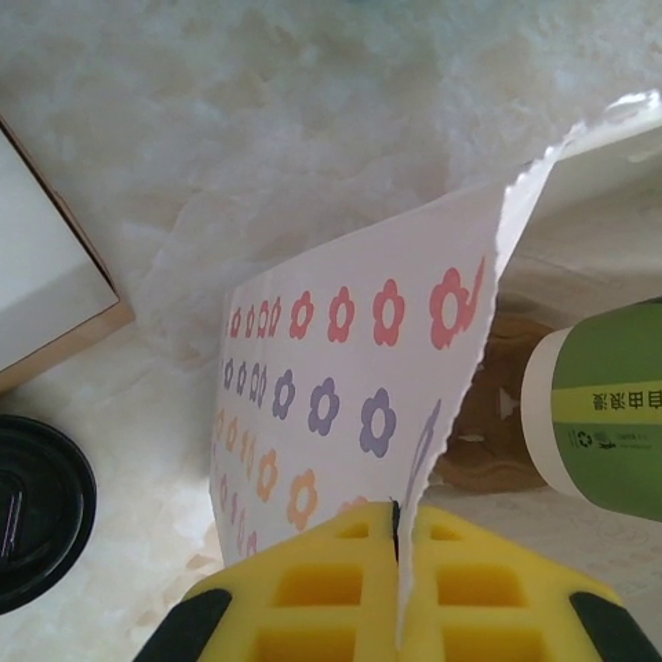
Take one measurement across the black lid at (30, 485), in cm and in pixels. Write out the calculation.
True span: about 8.4 cm
Edge pixels: (30, 419), (30, 600)
Span in pixels = 600 - 419 = 181 px
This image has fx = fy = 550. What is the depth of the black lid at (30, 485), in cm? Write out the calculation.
Depth = focal length * true span / span in pixels = 550 * 8.4 / 181 = 25.5 cm
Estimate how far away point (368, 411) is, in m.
0.11
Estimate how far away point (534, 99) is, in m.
0.41
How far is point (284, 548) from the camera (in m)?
0.07
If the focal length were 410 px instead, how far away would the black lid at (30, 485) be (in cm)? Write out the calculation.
Depth = focal length * true span / span in pixels = 410 * 8.4 / 181 = 19.0 cm
